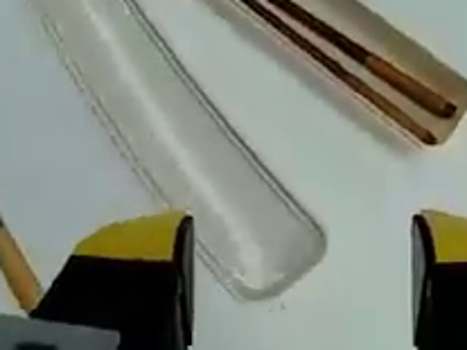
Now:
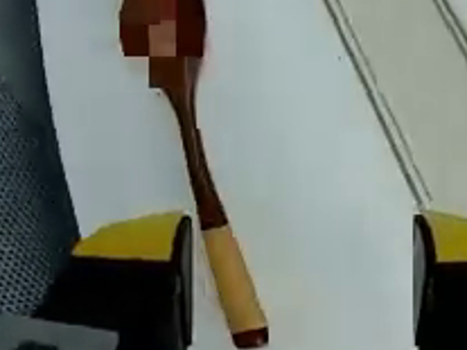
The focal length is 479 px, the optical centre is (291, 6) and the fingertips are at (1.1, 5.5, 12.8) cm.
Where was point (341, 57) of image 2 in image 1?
[69, 82]
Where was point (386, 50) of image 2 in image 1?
[102, 69]
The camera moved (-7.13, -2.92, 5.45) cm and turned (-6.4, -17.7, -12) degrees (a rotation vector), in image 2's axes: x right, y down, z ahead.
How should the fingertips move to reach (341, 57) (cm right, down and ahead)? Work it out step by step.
In image 1: (69, 82)
Lens distortion: too large to triangulate
Depth ≈ 22.1 cm
Right of the camera = (x − centre x) × depth ÷ focal length = (341 − 291) × 22.1 ÷ 479 = 2.3 cm
Down from the camera = (y − centre y) × depth ÷ focal length = (57 − 6) × 22.1 ÷ 479 = 2.4 cm
Offset = (right, down, depth) − fingertips = (2.3, 2.4, 22.1) − (1.1, 5.5, 12.8) = (1.2, -3.1, 9.3) cm
Would the fingertips close on that exact spot? no
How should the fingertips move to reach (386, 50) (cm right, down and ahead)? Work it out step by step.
In image 1: (102, 69)
Lens distortion: too large to triangulate
Depth ≈ 22.2 cm
Right of the camera = (x − centre x) × depth ÷ focal length = (386 − 291) × 22.2 ÷ 479 = 4.4 cm
Down from the camera = (y − centre y) × depth ÷ focal length = (50 − 6) × 22.2 ÷ 479 = 2.0 cm
Offset = (right, down, depth) − fingertips = (4.4, 2.0, 22.2) − (1.1, 5.5, 12.8) = (3.3, -3.5, 9.4) cm
Would the fingertips close on that exact spot? no
